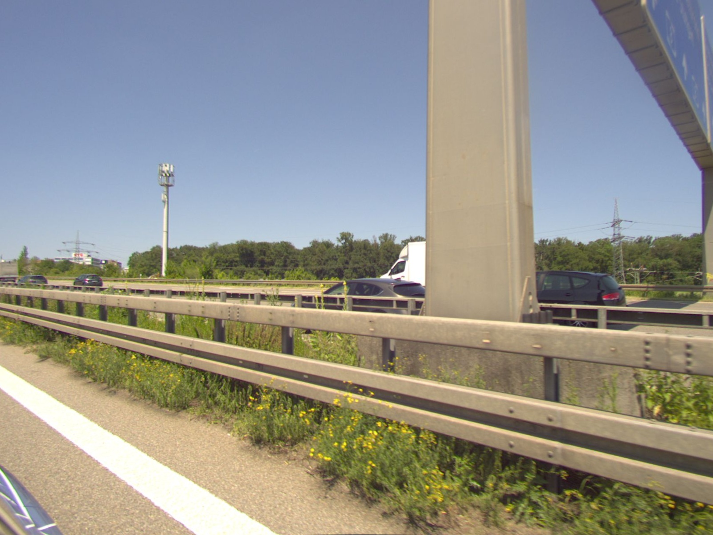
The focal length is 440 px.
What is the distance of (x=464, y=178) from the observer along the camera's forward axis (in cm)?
453

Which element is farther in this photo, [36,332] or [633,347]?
[36,332]

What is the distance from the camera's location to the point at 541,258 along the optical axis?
2078 cm

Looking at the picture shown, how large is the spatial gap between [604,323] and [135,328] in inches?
386

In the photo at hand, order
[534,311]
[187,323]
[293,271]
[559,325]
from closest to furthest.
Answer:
1. [559,325]
2. [534,311]
3. [187,323]
4. [293,271]

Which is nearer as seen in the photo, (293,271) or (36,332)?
(36,332)

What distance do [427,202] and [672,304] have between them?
9.21 ft

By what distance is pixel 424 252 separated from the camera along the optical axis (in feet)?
15.8

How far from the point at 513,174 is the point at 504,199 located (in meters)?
0.24

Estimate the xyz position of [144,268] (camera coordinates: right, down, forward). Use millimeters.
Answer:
(-34411, 171, 72814)

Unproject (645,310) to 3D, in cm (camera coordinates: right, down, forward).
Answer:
(325, 47, 494)

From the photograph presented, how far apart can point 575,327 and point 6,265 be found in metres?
80.1

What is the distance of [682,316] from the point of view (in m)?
4.71

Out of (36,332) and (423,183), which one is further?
(36,332)

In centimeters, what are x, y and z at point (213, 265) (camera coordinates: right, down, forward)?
(-1904, -27, 5980)

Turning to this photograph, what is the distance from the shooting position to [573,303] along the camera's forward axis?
37.0 ft

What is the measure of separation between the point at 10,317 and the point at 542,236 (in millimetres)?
20264

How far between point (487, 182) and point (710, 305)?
2.62 m

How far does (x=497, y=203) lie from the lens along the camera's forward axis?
428 centimetres

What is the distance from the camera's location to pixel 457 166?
4.55 m

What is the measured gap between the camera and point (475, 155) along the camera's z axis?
4457 mm

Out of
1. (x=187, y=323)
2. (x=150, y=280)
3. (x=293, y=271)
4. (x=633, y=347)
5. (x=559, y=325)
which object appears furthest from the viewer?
(x=150, y=280)

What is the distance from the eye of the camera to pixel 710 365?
210cm
